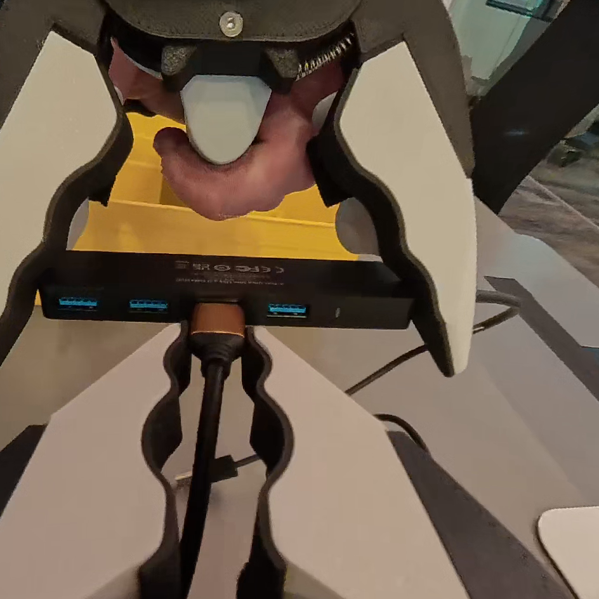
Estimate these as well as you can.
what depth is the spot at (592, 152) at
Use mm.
5369 mm from the camera.
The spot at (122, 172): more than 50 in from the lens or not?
No
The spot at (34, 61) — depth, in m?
It's 0.134 m away.
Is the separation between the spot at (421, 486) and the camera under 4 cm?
No
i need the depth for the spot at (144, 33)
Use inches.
Close to 5.4 in.
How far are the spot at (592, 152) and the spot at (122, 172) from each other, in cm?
About 563.0 cm, straight-line.
